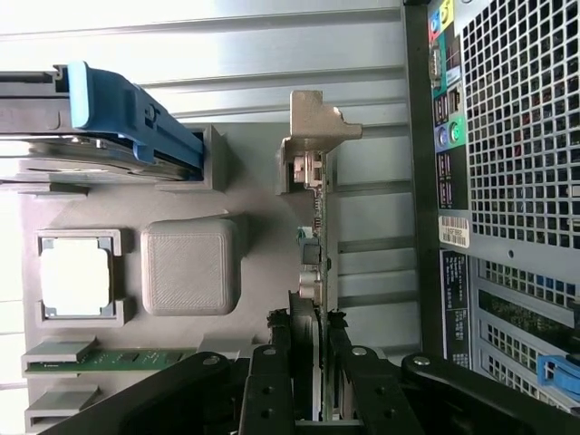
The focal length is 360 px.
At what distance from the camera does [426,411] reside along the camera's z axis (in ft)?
0.32

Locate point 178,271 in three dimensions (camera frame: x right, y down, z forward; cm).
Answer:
(-3.3, 1.5, 10.6)

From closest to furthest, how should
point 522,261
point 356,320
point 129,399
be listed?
point 129,399 < point 522,261 < point 356,320

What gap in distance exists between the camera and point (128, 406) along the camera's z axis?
80mm

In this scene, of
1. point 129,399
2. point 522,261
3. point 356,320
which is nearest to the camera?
point 129,399

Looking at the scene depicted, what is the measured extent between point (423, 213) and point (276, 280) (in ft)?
0.36

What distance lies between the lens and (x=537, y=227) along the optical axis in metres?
0.15

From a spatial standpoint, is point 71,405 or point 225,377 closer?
point 225,377

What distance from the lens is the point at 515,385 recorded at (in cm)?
20.0

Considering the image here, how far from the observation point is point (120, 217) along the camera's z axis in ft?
0.80

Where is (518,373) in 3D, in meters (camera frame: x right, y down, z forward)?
(0.127, 0.084, 0.196)

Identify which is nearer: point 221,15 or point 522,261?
point 522,261

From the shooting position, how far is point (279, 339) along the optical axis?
12.0cm

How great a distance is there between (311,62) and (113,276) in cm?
19.8

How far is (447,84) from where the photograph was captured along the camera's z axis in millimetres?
211

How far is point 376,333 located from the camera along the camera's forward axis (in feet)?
0.84

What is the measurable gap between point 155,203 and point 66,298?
0.274ft

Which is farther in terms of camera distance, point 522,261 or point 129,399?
point 522,261

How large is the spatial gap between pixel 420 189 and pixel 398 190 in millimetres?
19

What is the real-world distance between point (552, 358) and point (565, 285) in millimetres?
43

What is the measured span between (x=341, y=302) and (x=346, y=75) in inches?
6.30

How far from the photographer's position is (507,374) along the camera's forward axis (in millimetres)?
206

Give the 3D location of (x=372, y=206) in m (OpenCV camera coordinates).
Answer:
(0.059, -0.011, 0.253)
